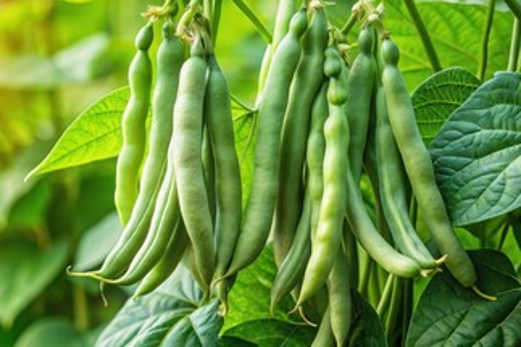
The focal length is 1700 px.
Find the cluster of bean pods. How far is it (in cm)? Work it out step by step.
Position in the image: (175, 168)
Edge pixels: (155, 288), (194, 16)
Size in the image = √((194 - 155)² + (288 - 16)²) = 275 px
Real size ≈ 11.7 cm
Depth = focal length × real size / size in the image = 1700 × 11.7 / 275 = 72.3 cm
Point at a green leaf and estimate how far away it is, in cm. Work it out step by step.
Position in the image: (445, 36)
Edge pixels: (384, 26), (508, 37)
Size in the image = √((508 - 384)² + (37 - 26)²) = 124 px
Real size ≈ 6.6 cm
Depth = focal length × real size / size in the image = 1700 × 6.6 / 124 = 90.5 cm
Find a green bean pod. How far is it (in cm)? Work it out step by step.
Position in the image: (268, 150)
Edge pixels: (239, 270), (300, 12)
Size in the image = √((300 - 239)² + (270 - 12)²) = 265 px
Real size ≈ 11.2 cm
Depth = focal length × real size / size in the image = 1700 × 11.2 / 265 = 71.8 cm
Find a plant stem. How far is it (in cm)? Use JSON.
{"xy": [486, 36], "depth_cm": 82.9}
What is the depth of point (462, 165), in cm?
74.2
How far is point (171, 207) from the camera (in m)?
0.718
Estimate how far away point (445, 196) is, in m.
0.734
